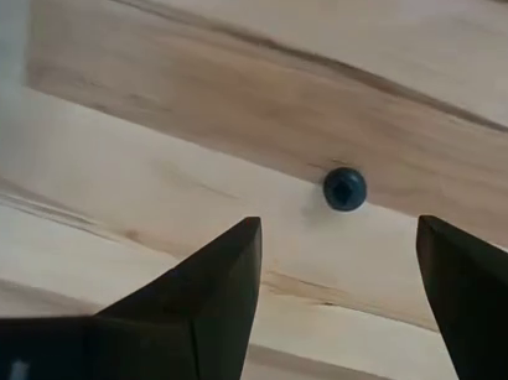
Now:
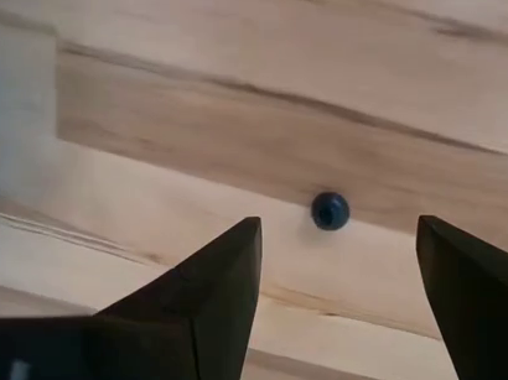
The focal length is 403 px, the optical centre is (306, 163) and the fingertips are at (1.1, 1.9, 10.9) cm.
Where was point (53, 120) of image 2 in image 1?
[22, 64]
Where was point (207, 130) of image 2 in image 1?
[211, 89]
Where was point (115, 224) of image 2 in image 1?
[88, 194]
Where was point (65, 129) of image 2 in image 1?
[35, 75]
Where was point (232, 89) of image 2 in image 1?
[248, 43]
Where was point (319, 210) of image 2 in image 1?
[333, 187]
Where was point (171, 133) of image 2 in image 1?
[168, 89]
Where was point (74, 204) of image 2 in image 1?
[38, 168]
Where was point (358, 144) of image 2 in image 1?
[381, 116]
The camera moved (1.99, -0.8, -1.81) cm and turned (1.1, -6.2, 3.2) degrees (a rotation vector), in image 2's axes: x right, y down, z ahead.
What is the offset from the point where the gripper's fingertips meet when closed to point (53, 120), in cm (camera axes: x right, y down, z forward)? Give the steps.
Match in image 1: (22, 64)
Lens distortion: small
Without the rotation = (22, 64) rotated by (-1.1, 6.2, -3.2) degrees = (79, 92)
Shift in y = 92 − 120 = -28 px
Pixels from centre = 92 − 163 = -71 px
Depth = (focal length × move down − pixels from centre × move ahead) / shift = (403 × (-0.8) − (-71) × (-1.81)) / (-28) = (-322.4 − 128.51) / (-28) = -450.91 / (-28) = 16.1 cm
Right of the camera = (x − centre x) × depth / focal length = (53 − 306) × 16.1 / 403 = -10.1 cm
Down from the camera = (y − centre y) × depth / focal length = (120 − 163) × 16.1 / 403 = -1.7 cm
From the fingertips = (right, down, depth) − fingertips = (-10.1, -1.7, 16.1) − (1.1, 1.9, 10.9) = (-11.2, -3.6, 5.2) cm
If I closed now, would that point be between the fingertips? no
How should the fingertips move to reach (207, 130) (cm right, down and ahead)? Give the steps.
Match in image 1: (211, 89)
Lens distortion: small
Without the rotation = (211, 89) rotated by (-1.1, 6.2, -3.2) degrees = (253, 102)
Shift in x = 253 − 207 = 46 px
Pixels from centre = 253 − 306 = -53 px
Depth = (focal length × move right − pixels from centre × move ahead) / shift = (403 × 1.99 − (-53) × (-1.81)) / 46 = (801.97 − 95.93) / 46 = 706.04 / 46 = 15.3 cm
Right of the camera = (x − centre x) × depth / focal length = (207 − 306) × 15.3 / 403 = -3.8 cm
Down from the camera = (y − centre y) × depth / focal length = (130 − 163) × 15.3 / 403 = -1.3 cm
From the fingertips = (right, down, depth) − fingertips = (-3.8, -1.3, 15.3) − (1.1, 1.9, 10.9) = (-4.9, -3.2, 4.4) cm
If I closed now, would that point be between the fingertips? no
